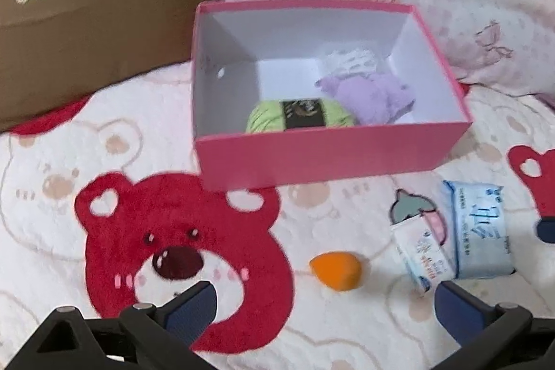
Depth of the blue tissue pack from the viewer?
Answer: 396 millimetres.
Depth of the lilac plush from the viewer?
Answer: 432 millimetres.
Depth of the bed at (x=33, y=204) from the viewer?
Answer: 339 millimetres.
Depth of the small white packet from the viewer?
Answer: 375 millimetres.
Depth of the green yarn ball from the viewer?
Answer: 355 millimetres.
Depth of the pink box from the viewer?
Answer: 359 millimetres.
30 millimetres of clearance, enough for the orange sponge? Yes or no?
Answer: No.
